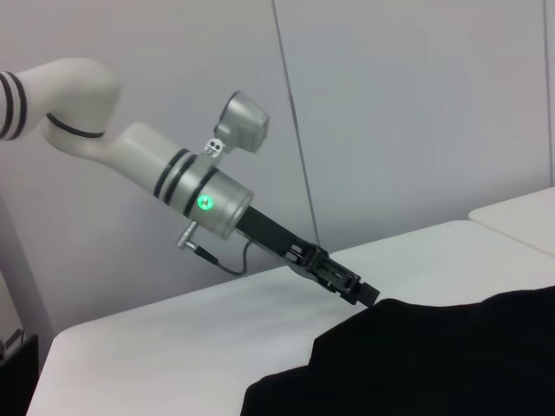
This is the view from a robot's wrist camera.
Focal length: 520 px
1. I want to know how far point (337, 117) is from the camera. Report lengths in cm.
76 cm.
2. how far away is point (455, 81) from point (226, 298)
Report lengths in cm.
45 cm.
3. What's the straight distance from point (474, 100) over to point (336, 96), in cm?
21 cm.
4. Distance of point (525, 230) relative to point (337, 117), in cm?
29 cm.
